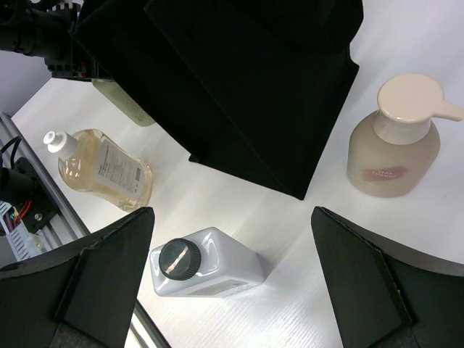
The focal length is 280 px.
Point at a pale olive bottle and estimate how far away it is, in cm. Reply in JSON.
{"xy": [394, 150], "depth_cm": 27.0}
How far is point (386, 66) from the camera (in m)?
0.45
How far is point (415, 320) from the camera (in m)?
0.07
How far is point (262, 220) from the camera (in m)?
0.42
